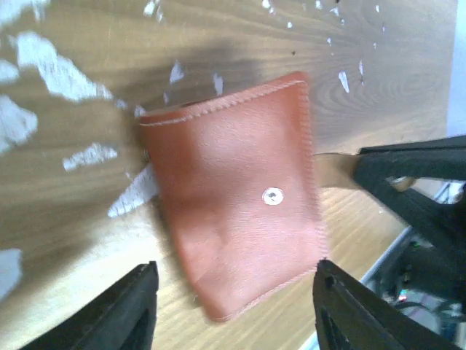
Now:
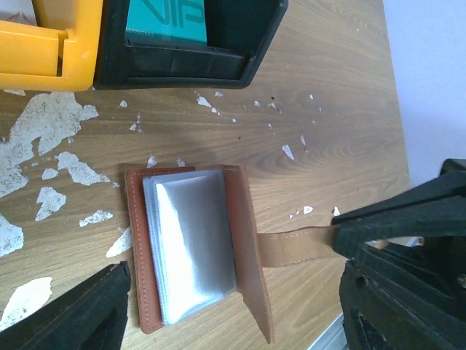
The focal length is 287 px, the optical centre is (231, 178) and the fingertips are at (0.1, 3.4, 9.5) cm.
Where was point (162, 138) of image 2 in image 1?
[192, 35]
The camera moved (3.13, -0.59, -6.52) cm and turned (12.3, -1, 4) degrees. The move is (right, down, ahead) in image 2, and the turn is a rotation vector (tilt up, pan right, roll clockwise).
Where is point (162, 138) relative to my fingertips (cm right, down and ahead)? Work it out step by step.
Same point in image 1: (192, 35)
Lens distortion: small
Corrected for the turn = (192, 35) rotated by (-12.3, 1, -4) degrees = (193, 108)
Shift in x = 193 - 162 = 31 px
Pixels from centre = 193 - 231 = -38 px
Depth = (focal length × move right - pixels from centre × move ahead) / shift = (287 × 3.13 - (-38) × (-6.52)) / 31 = (898.31 - 247.76) / 31 = 650.55 / 31 = 21.0 cm
Right of the camera = (x - centre x) × depth / focal length = (162 - 231) × 21.0 / 287 = -5.0 cm
Down from the camera = (y - centre y) × depth / focal length = (138 - 178) × 21.0 / 287 = -2.9 cm
From the fingertips = (right, down, depth) - fingertips = (-5.0, -2.9, 21.0) - (0.1, 3.4, 9.5) = (-5.1, -6.3, 11.5) cm
If I closed now, would that point be between the fingertips? no
